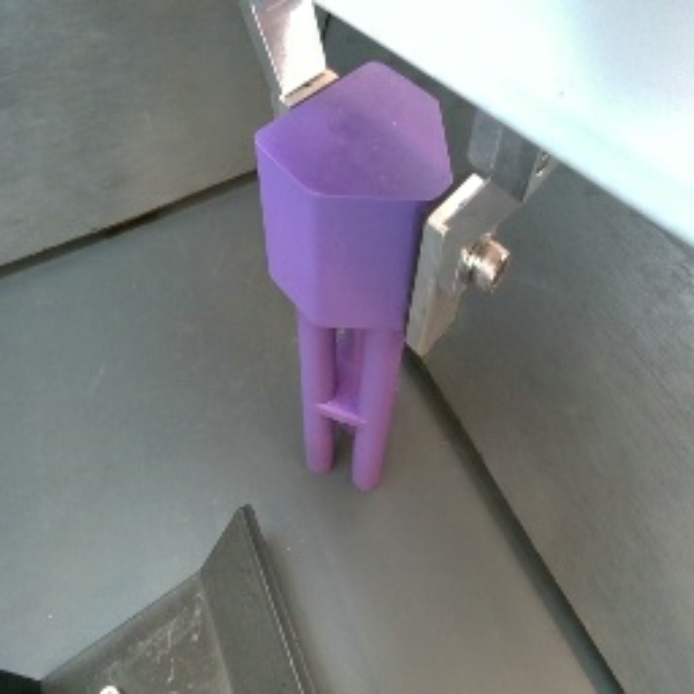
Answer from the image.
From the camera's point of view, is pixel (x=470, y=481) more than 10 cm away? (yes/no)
yes
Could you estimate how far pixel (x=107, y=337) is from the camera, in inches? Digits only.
10.6
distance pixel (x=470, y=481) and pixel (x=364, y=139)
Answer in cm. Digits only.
16.3
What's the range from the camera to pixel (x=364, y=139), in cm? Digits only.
12.9
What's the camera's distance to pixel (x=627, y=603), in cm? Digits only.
18.6
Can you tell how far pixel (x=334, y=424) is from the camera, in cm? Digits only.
21.0
